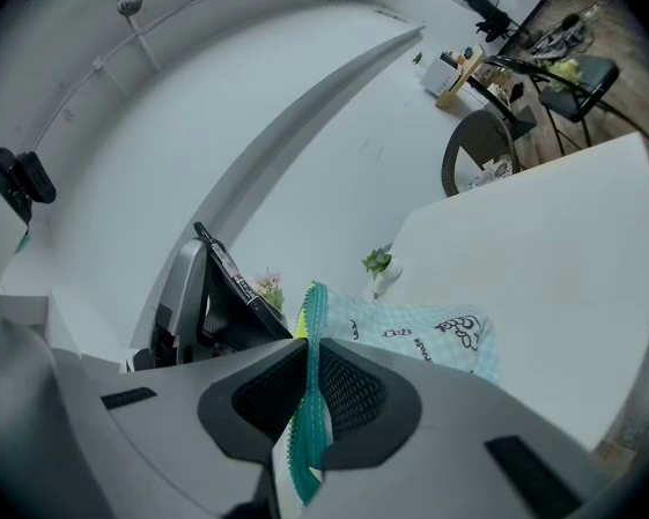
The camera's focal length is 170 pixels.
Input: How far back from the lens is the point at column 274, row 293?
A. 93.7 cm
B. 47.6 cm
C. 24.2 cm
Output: B. 47.6 cm
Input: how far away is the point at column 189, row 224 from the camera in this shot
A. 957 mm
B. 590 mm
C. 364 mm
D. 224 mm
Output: B. 590 mm
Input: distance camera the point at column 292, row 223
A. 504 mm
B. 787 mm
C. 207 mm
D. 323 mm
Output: B. 787 mm
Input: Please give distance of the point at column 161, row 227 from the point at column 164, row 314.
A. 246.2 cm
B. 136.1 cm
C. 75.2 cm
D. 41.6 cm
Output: C. 75.2 cm
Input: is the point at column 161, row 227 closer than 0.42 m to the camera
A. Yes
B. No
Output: B. No
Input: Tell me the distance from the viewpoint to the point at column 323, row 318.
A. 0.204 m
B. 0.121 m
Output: B. 0.121 m
